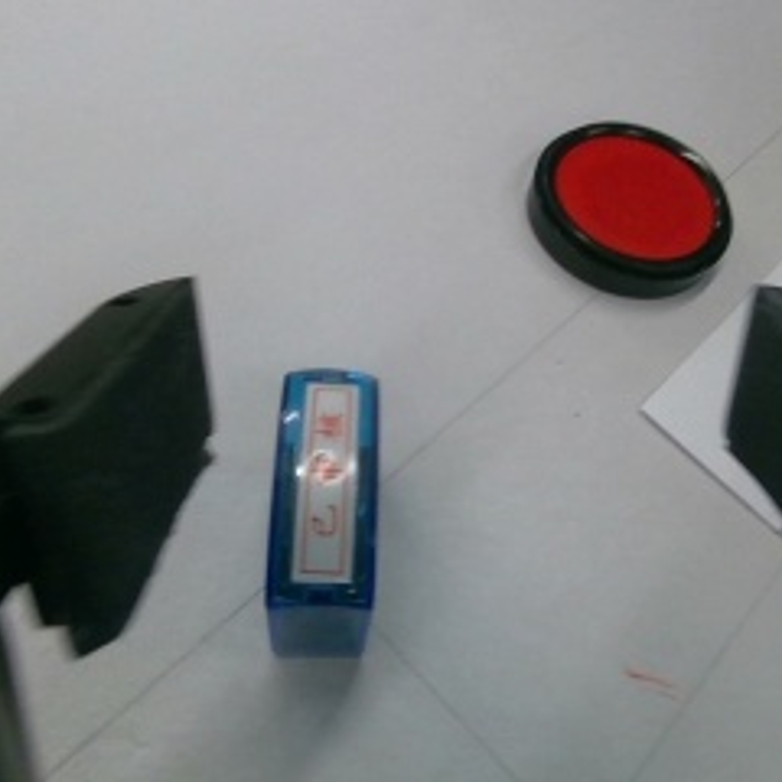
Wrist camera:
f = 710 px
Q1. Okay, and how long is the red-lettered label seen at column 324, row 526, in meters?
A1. That's around 0.038 m.

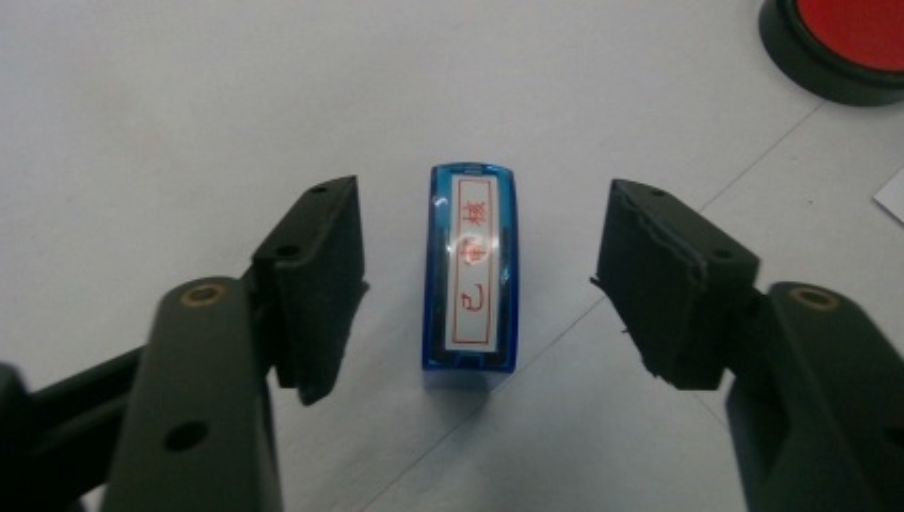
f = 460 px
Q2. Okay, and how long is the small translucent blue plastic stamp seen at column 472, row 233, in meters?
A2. That's around 0.045 m.

